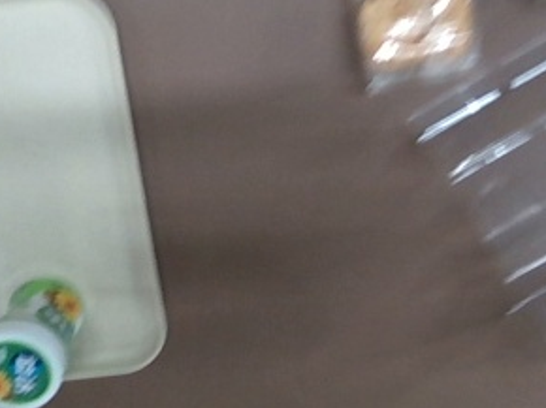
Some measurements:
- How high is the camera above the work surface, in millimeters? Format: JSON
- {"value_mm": 470}
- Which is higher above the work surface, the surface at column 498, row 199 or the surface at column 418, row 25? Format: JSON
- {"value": "surface at column 418, row 25"}
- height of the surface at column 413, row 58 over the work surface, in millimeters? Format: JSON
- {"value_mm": 59}
